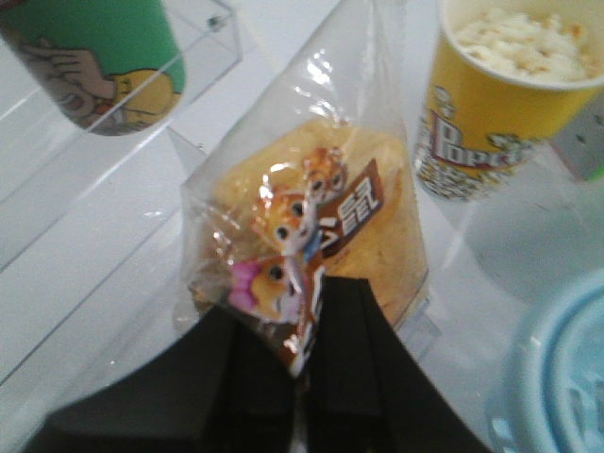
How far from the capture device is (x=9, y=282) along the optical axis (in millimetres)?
413

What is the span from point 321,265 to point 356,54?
10.7 cm

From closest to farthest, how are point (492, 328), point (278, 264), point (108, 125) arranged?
point (278, 264), point (108, 125), point (492, 328)

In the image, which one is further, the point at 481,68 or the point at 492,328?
the point at 492,328

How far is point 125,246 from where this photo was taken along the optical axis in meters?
0.422

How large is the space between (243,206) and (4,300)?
0.395m

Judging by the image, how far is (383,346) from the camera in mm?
87

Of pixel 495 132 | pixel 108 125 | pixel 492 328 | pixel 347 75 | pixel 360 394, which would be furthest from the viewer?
pixel 492 328

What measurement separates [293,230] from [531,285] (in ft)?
1.114

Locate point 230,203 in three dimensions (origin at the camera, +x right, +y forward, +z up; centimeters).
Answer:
(-1.7, 11.0, 0.1)

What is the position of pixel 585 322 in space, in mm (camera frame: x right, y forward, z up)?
(117, 193, -48)

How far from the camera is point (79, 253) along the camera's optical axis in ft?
1.384

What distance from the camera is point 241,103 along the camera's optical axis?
488 mm

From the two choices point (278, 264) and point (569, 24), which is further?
point (569, 24)

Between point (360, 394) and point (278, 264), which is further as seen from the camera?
point (278, 264)

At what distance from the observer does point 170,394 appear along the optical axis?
0.070 meters

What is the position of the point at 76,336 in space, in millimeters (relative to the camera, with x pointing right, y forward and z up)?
(-188, 389, -109)

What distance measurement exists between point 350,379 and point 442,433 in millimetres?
16

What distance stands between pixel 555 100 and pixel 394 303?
18.0 centimetres

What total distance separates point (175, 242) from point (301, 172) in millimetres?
329

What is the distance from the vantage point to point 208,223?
110 millimetres

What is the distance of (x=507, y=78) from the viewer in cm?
25.5

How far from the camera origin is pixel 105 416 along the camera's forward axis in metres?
0.065
